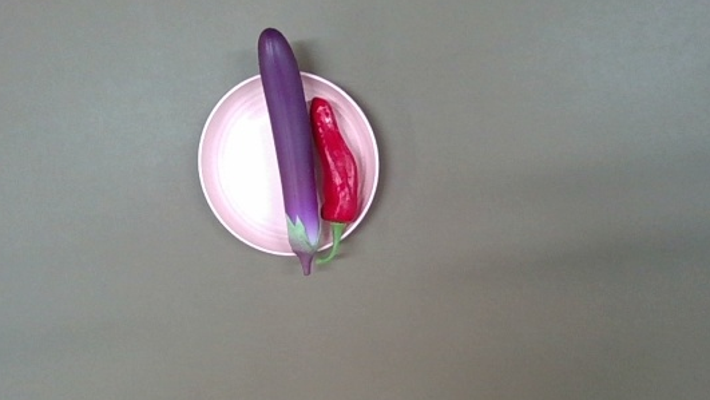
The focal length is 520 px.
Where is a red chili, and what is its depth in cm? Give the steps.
Location: (334, 154)
Opposite edges: (332, 109), (338, 245)
Span in pixels = √((338 - 332)² + (245 - 109)²) = 136 px
Actual span ≈ 14.5 cm
Depth = focal length · actual span / span in pixels = 520 · 14.5 / 136 = 55.4 cm
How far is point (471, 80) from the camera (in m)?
0.556
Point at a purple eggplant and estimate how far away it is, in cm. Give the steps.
Location: (278, 67)
Opposite edges: (273, 29), (312, 257)
Span in pixels = √((312 - 273)² + (257 - 29)²) = 231 px
Actual span ≈ 23.0 cm
Depth = focal length · actual span / span in pixels = 520 · 23.0 / 231 = 51.8 cm
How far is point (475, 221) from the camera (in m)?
0.592
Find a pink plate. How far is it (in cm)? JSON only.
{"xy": [237, 162], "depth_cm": 58.4}
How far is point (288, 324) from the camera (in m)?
0.635
